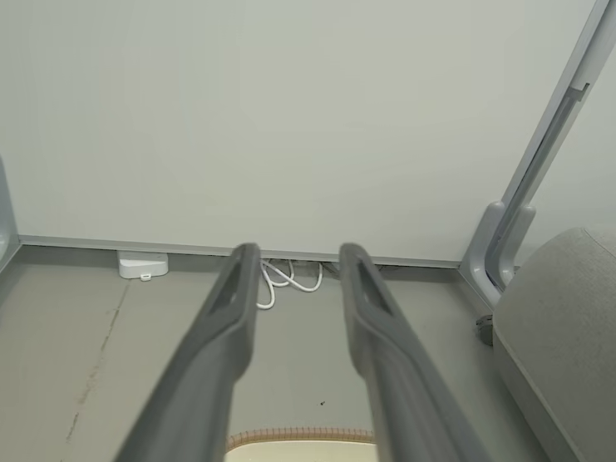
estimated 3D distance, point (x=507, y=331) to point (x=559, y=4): 21.5 inches
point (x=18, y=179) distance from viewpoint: 26.6 inches
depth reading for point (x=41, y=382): 23.1 inches
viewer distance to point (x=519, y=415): 27.1 inches
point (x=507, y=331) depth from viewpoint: 25.9 inches
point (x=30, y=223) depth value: 28.5 inches
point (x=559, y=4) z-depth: 25.5 inches
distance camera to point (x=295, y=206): 30.9 inches
